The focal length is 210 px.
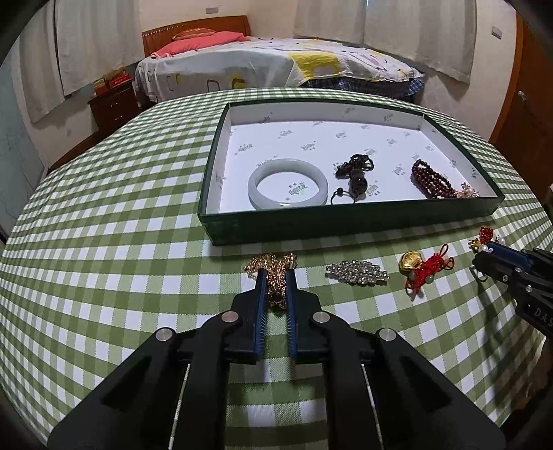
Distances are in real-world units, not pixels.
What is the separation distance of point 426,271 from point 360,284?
52mm

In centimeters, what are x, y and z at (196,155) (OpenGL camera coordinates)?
(-9.5, 8.0, -23.0)

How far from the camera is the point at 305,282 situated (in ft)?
0.437

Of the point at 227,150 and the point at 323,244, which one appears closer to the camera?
the point at 323,244

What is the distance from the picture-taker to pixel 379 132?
0.266 metres

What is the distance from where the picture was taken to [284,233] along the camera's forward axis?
0.476ft

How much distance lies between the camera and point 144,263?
14.0 cm

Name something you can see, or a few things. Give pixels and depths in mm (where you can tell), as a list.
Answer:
- dark bead pendant (356, 171): 183 mm
- green tray (346, 222): 141 mm
- rhinestone brooch (356, 272): 129 mm
- pale jade bangle (288, 183)
- gold chain (273, 268)
- dark red bead bracelet (432, 180)

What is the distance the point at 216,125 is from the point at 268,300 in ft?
0.860

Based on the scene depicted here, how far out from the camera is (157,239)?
155 mm

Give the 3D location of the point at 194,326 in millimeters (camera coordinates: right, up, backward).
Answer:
(-50, -63, -113)

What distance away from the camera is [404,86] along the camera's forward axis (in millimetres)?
964

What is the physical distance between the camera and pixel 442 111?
3.671 ft

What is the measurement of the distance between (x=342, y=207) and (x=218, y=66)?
2.625 feet

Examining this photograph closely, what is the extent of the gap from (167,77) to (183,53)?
1.818 feet

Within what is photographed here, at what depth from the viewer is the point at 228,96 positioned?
0.432 m

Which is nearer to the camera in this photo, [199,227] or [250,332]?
[250,332]

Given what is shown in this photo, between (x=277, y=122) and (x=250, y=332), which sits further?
(x=277, y=122)
